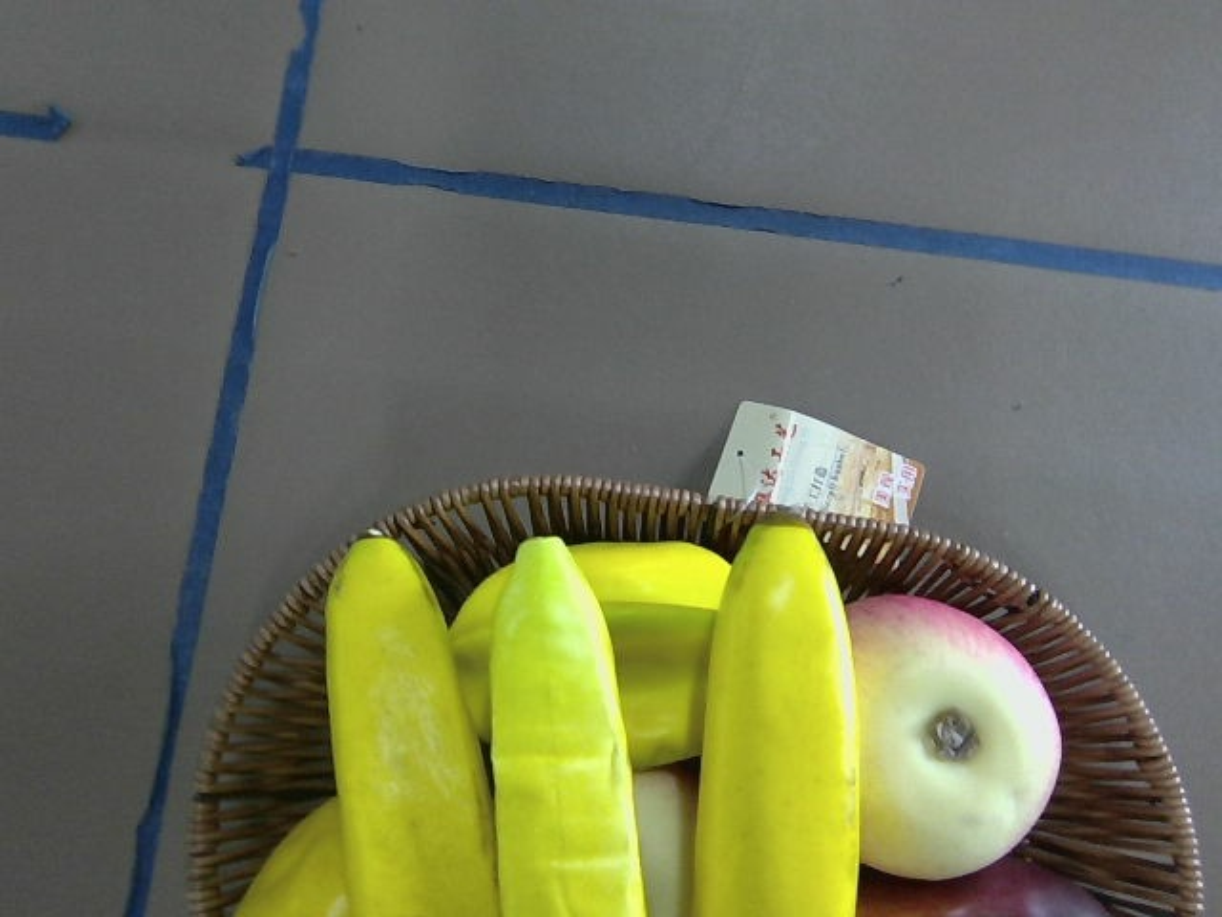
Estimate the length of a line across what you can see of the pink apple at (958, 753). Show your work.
Physical size ≈ 7.3 cm
Edges: (949, 606), (966, 873)
Apparent size = √((966 - 949)² + (873 - 606)²) = 268 px
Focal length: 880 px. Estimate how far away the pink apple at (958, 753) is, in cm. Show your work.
Depth = focal length × physical size / apparent size = 880 × 7.3 / 268 = 24.0 cm
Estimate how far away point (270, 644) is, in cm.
28.4
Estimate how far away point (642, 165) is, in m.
0.344
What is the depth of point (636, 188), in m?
0.343
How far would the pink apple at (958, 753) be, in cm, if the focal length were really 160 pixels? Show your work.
Depth = focal length × physical size / apparent size = 160 × 7.3 / 268 = 4.4 cm
